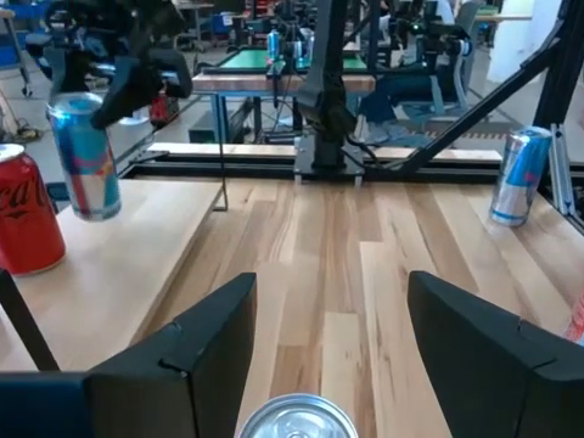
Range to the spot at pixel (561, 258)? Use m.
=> 0.49 meters, roughly.
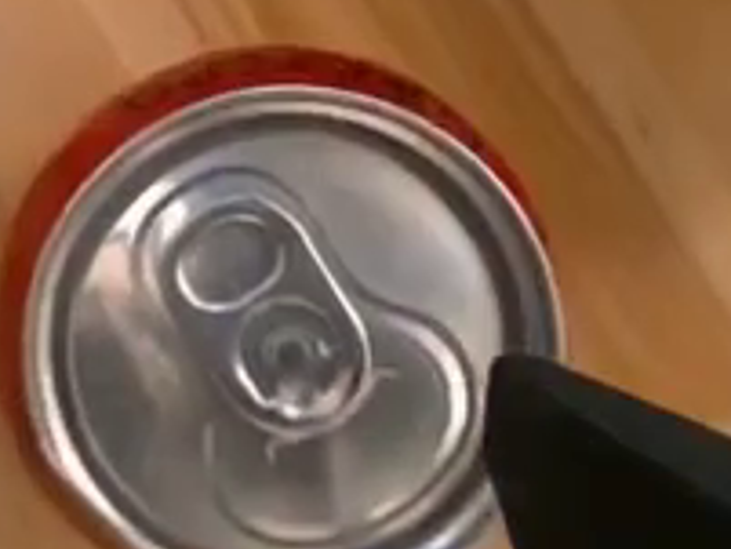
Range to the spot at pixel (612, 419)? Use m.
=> 0.09 meters, roughly.
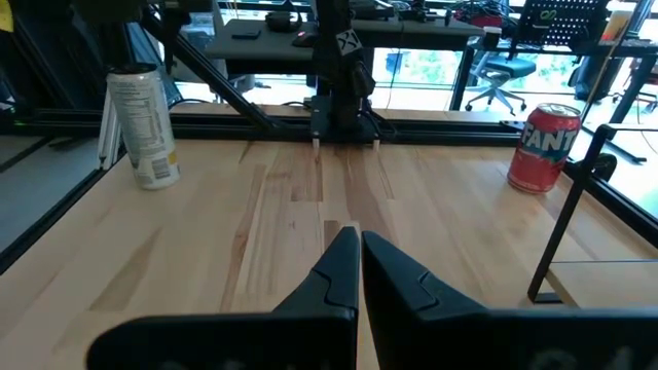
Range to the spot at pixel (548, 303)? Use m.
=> 0.33 meters, roughly.
